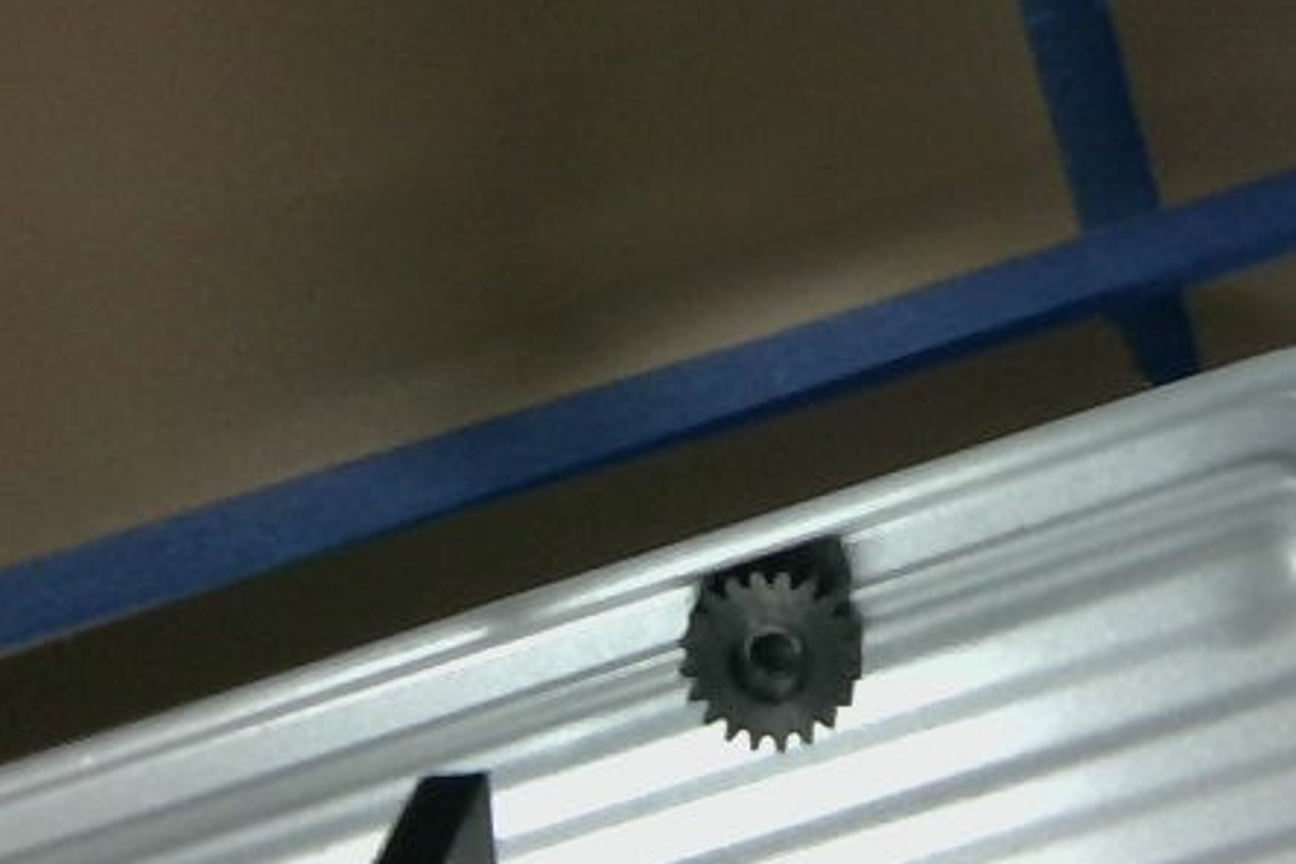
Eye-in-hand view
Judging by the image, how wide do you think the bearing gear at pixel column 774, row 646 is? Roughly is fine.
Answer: It's about 2 centimetres across.
